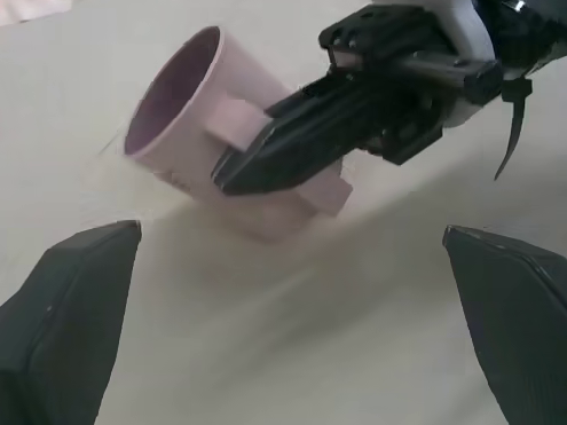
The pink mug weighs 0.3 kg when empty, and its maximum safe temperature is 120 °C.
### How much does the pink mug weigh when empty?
0.3 kg

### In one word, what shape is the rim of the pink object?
round

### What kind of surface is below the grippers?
a plain, pale surface

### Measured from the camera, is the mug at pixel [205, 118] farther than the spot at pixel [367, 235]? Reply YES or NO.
NO

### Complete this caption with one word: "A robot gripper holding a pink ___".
mug

